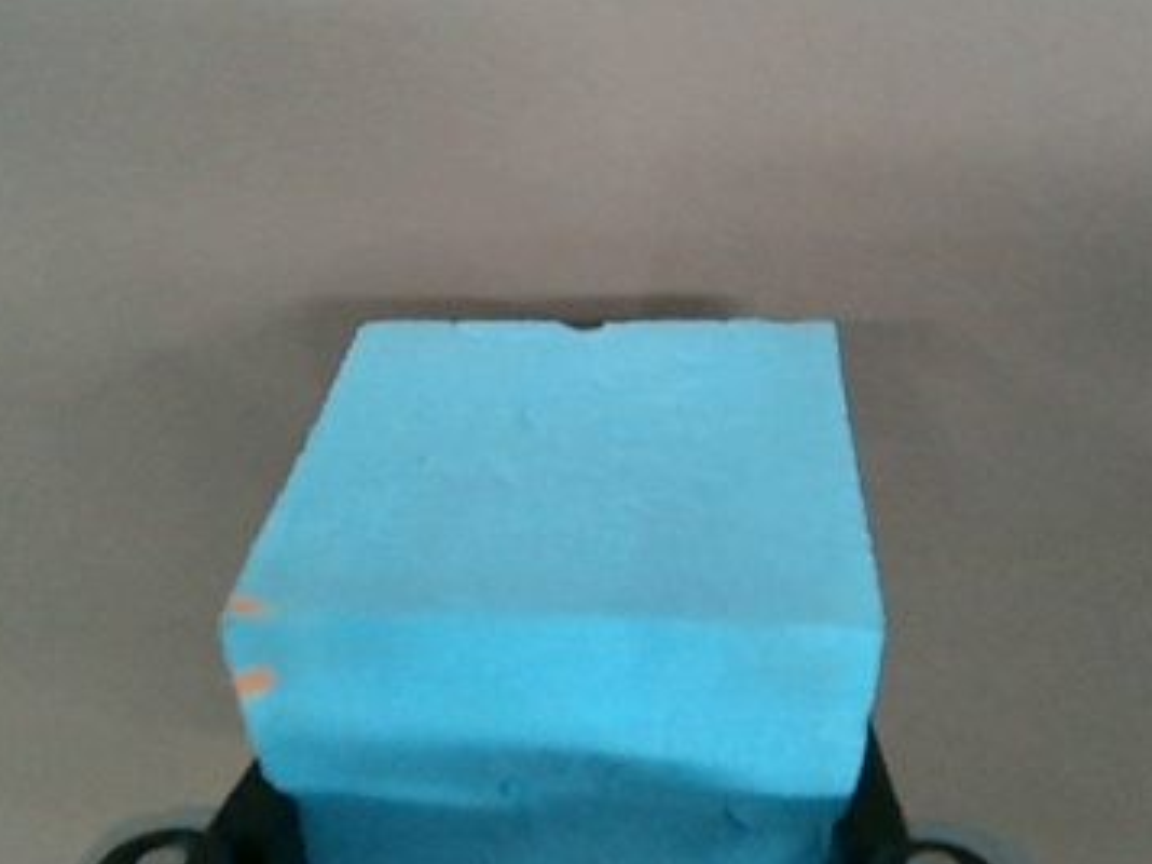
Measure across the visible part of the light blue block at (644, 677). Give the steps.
True span: about 6.0 cm
Opposite edges: (237, 677), (875, 677)
Span in the image = 875 - 237 = 638 px
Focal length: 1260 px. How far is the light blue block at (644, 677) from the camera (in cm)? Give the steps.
Depth = focal length * true span / span in the image = 1260 * 6.0 / 638 = 11.8 cm
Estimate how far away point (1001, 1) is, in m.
0.165
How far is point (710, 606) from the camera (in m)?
0.116
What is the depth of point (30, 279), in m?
0.178
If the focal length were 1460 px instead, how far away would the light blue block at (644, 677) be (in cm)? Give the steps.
Depth = focal length * true span / span in the image = 1460 * 6.0 / 638 = 13.7 cm
